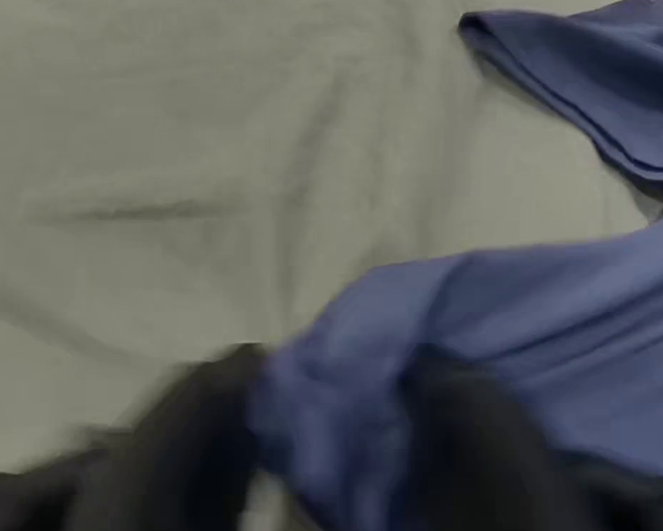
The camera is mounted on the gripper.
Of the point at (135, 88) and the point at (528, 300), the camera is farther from the point at (135, 88).
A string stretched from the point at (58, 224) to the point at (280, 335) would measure 4.2 inches.
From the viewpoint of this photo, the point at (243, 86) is 6.6 inches away.
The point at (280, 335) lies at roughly 5.1 inches from the camera.
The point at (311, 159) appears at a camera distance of 5.9 inches.
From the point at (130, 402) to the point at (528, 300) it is 5.6 inches.
